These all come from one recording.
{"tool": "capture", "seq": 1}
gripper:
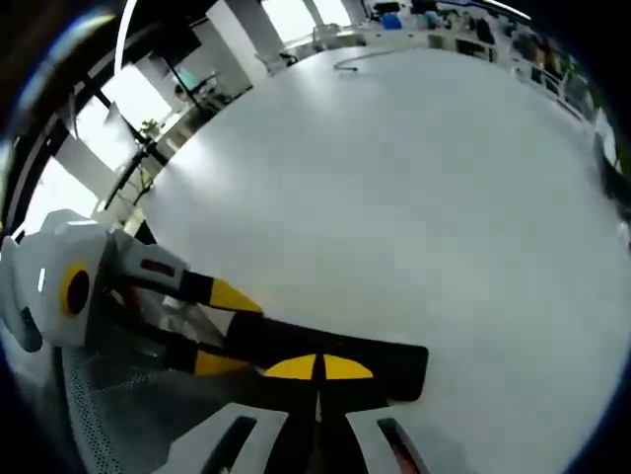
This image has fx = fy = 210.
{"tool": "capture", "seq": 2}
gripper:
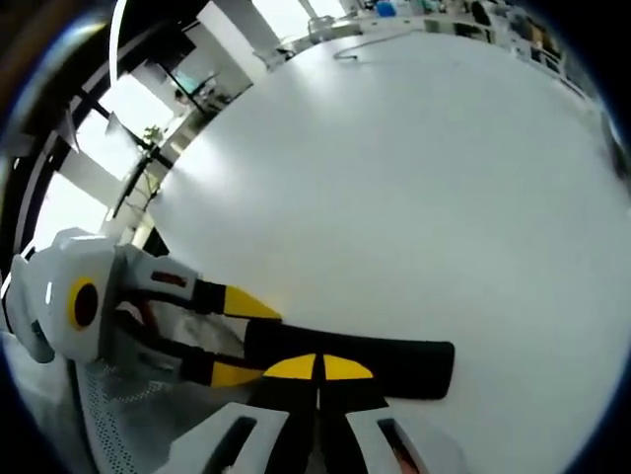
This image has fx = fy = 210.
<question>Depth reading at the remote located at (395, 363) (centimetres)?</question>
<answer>Around 10.6cm.</answer>
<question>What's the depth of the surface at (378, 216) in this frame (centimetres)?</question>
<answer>Around 16.3cm.</answer>
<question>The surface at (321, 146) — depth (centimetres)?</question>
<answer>Around 23.1cm.</answer>
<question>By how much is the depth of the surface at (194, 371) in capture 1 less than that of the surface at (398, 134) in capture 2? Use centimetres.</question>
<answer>7.9cm.</answer>
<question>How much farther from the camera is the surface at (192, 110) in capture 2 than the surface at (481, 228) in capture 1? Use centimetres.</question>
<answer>123.7cm.</answer>
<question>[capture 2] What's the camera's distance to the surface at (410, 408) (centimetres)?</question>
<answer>Around 9.9cm.</answer>
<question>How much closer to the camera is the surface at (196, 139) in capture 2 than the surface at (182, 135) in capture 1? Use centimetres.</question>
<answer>105.5cm.</answer>
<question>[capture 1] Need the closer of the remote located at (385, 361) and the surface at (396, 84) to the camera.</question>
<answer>The remote located at (385, 361).</answer>
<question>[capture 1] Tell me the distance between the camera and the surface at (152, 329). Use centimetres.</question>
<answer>Around 10.5cm.</answer>
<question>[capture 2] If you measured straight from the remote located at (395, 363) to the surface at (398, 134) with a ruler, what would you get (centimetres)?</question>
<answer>Around 21.9cm.</answer>
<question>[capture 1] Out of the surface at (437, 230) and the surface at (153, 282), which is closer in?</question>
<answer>The surface at (153, 282).</answer>
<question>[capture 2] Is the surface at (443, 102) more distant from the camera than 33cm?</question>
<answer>No.</answer>
